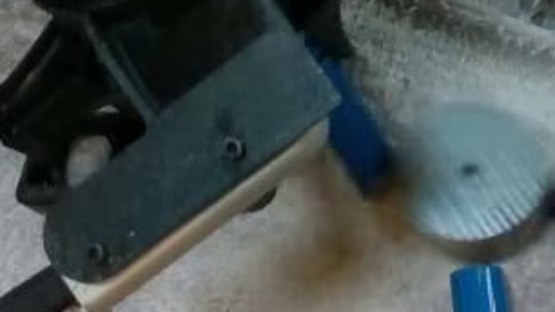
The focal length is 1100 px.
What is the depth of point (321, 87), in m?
0.271
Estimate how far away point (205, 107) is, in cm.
27.9
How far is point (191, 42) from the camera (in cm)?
29.0
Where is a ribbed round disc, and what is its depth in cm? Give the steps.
Pixel: (481, 171)
Endpoints: (410, 175), (550, 175)
Span in the image = 550 − 410 = 140 px
Real span ≈ 4.8 cm
Depth = focal length × real span ÷ span in the image = 1100 × 4.8 ÷ 140 = 37.7 cm
